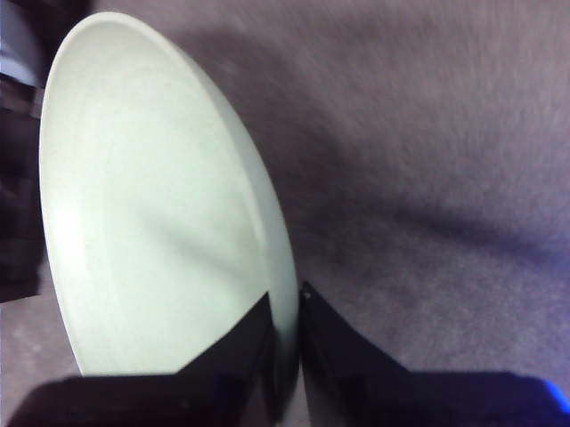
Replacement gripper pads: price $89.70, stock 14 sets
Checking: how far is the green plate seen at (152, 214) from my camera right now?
About 20.0 cm from the camera.
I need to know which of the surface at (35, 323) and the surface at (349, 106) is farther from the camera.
The surface at (35, 323), it's more distant.
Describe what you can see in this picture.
A pale, whitish-green plate-like object is tilted up close to the camera above a greyish-brown surface, with dark gripper parts at the edge of the view.
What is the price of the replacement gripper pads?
The replacement gripper pads cost $89.70.
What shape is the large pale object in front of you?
It is round and looks like an oval because it is tilted.
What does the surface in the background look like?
A plain greyish-brown surface
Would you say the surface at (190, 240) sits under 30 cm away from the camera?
Yes.
